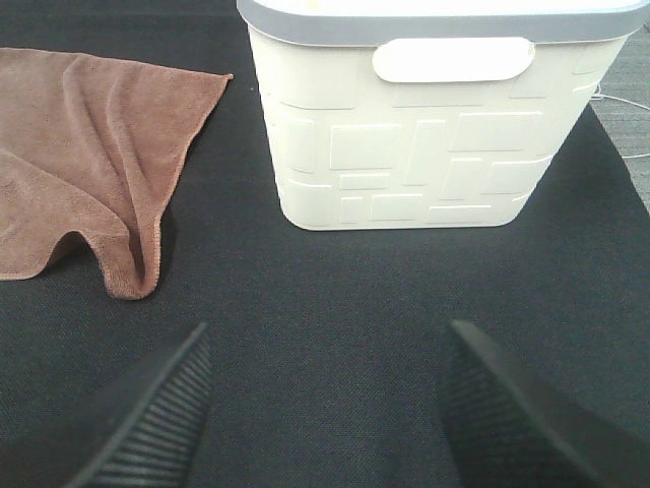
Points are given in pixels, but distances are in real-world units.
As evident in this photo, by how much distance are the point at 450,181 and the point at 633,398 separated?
0.20m

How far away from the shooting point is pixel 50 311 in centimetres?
39.5

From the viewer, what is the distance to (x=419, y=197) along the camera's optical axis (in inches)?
16.00

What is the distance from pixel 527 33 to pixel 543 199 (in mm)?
237

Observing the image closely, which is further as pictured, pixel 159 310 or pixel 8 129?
pixel 8 129

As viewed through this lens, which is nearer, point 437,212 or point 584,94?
point 584,94

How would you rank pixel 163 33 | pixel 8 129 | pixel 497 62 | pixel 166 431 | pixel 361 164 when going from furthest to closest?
pixel 163 33 → pixel 8 129 → pixel 361 164 → pixel 497 62 → pixel 166 431

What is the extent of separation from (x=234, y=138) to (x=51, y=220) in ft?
0.60

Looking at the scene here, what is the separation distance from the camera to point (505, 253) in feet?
1.43

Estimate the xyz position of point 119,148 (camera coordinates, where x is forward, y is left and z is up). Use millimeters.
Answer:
(502, 202, 76)

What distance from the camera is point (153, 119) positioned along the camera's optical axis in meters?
0.53

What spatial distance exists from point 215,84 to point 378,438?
1.346 ft

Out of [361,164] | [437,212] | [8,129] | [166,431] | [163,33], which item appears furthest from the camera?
[163,33]

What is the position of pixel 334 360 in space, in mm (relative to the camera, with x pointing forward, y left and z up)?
(374, -7, -98)

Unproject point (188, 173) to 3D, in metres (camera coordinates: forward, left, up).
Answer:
(0.489, 0.132, 0.051)

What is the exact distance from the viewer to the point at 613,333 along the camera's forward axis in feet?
1.29

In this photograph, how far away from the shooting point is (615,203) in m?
0.47

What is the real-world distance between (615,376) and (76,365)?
0.39 metres

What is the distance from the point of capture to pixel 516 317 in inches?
15.68

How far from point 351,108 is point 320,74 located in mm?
34

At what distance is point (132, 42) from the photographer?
0.62m

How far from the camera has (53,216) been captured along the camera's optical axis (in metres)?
0.45

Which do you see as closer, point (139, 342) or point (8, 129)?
point (139, 342)
